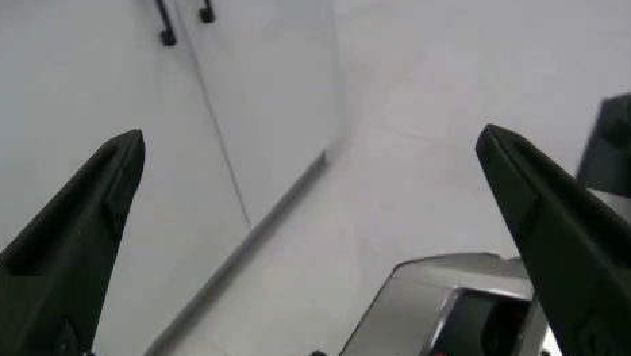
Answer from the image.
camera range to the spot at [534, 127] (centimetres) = 121
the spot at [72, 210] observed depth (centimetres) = 10
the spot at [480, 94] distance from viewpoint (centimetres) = 135
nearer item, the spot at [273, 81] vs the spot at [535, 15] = spot at [273, 81]
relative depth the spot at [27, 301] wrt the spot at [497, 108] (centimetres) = -121
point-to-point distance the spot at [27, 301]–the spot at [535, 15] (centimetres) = 183
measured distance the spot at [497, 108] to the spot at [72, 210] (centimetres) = 133
